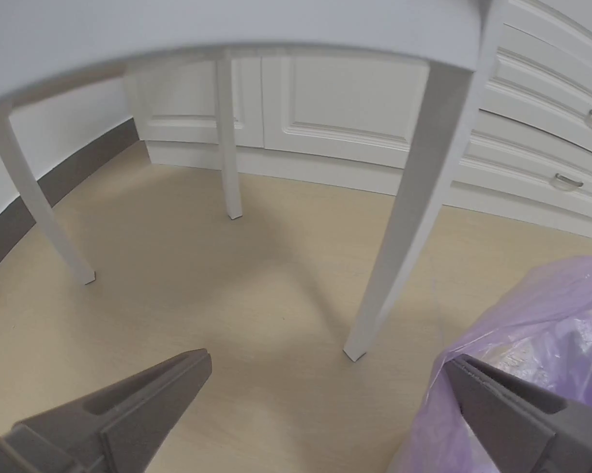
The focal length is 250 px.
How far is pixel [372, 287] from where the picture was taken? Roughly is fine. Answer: The camera is 22 cm from pixel [372, 287].
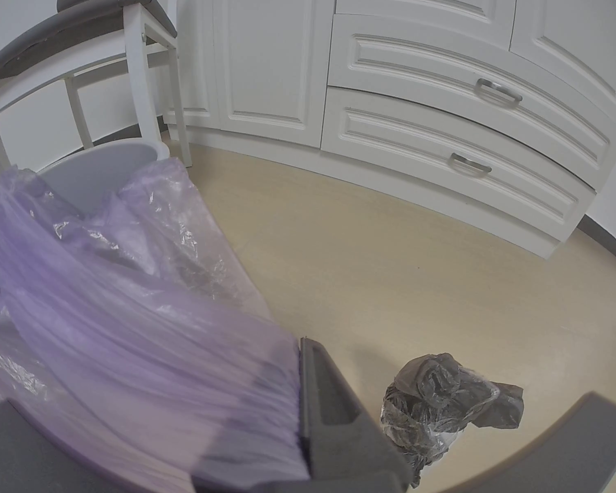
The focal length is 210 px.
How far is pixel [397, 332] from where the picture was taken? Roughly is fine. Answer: The camera is 31 cm from pixel [397, 332].
